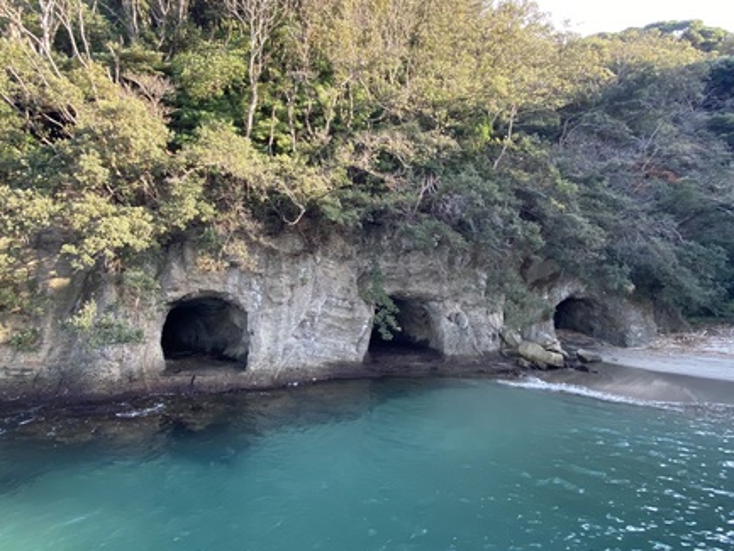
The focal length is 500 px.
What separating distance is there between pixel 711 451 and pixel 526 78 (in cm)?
1351

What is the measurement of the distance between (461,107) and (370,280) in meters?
7.06

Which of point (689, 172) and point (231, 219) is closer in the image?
point (231, 219)

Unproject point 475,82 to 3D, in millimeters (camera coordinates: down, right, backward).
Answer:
(-7024, 3909, -18081)

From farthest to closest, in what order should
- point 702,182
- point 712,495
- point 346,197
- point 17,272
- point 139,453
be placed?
point 702,182 → point 346,197 → point 17,272 → point 139,453 → point 712,495

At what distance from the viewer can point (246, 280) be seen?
623 inches

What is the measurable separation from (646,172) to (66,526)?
81.6 ft

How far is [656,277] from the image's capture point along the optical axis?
2027 cm

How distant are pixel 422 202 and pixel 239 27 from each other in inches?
341

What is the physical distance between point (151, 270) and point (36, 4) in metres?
9.54

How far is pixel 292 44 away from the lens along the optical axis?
16.4 metres

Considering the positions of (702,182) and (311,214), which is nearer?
(311,214)

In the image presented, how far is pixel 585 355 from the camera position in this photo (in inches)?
749

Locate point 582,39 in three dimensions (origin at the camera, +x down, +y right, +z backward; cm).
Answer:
(-1112, 1010, -2360)

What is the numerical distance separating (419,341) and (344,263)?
520cm

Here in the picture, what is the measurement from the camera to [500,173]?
1835 centimetres

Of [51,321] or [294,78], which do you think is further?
[294,78]

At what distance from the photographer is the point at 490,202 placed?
1674 cm

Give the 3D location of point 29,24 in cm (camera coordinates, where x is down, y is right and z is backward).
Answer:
(-772, -1036, -1493)

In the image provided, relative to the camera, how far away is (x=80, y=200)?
1211 centimetres

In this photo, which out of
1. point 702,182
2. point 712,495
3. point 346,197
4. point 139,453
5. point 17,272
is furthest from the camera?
point 702,182

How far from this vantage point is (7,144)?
12.8 m

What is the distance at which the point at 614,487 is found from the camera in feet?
29.5
